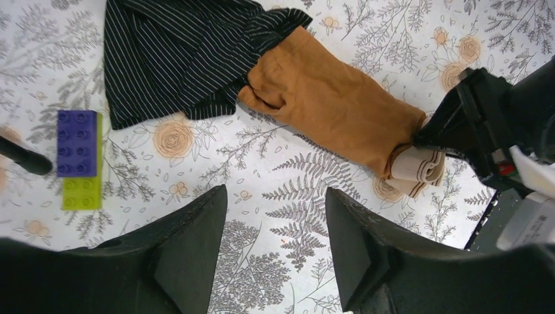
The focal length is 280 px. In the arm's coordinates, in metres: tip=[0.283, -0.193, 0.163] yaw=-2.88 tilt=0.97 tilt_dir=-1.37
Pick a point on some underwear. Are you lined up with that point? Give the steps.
Underwear: at (328, 98)
Where the gripper would land, going straight down: (264, 191)
Error right in the picture ≈ 0.062 m
Error up in the picture ≈ 0.092 m
Picture right, in the arm's axes = (cos(yaw), sin(yaw)) = (cos(-2.88), sin(-2.88)) = (-0.966, -0.259)
Picture up, in the arm's axes = (-sin(yaw), cos(yaw)) = (0.259, -0.966)
Move = error right * picture right + error up * picture up = 0.062 * (-0.966, -0.259) + 0.092 * (0.259, -0.966) = (-0.036, -0.105) m
New position = tip + move = (0.283, -0.193) + (-0.036, -0.105) = (0.247, -0.298) m
Length of the move = sqrt((-0.036)^2 + (-0.105)^2) = 0.111 m
Lined up (within 0.02 m)? 0.111 >= 0.02, so no
